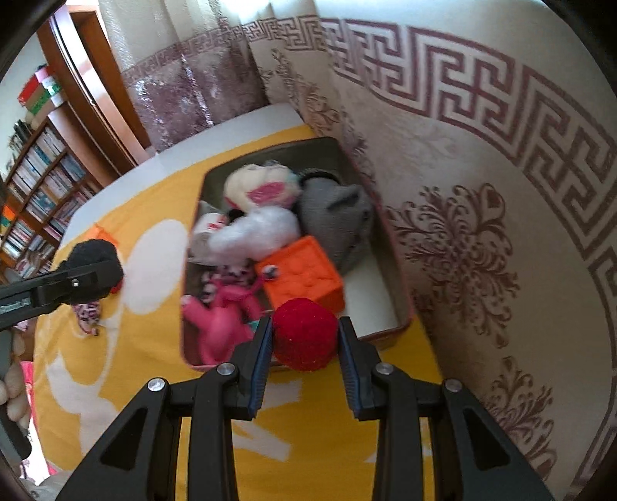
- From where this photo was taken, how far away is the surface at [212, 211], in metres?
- Around 0.229 metres
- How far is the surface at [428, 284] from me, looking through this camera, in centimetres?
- Around 21.5 centimetres
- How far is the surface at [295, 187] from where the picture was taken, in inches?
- Around 8.2 inches
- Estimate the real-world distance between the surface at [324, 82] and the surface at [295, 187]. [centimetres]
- Around 14.9 centimetres
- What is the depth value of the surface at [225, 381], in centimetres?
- Around 6.9 centimetres
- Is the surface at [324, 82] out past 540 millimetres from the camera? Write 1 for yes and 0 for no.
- 0
